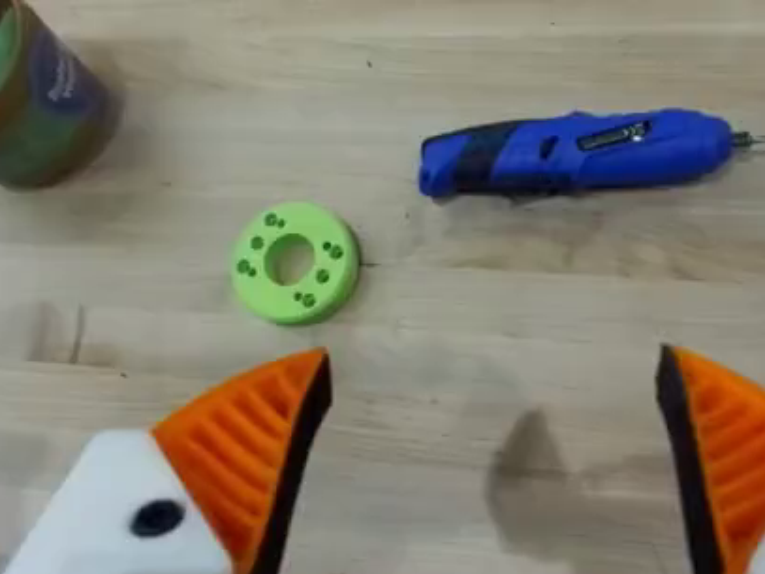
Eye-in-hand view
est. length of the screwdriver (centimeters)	22
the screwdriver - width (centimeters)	5
